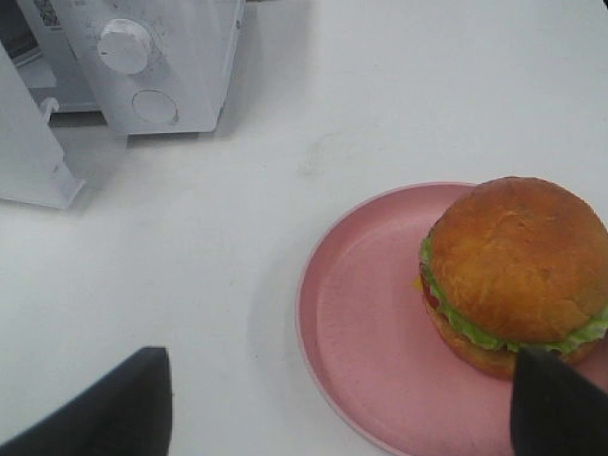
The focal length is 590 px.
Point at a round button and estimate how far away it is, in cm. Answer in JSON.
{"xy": [125, 45], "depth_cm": 43.7}
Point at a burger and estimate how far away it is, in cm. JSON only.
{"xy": [521, 268], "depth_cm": 31.5}
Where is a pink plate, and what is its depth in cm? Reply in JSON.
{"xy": [381, 366], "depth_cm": 38.3}
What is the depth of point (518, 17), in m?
0.640
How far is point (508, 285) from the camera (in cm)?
31.6
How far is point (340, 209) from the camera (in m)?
0.477
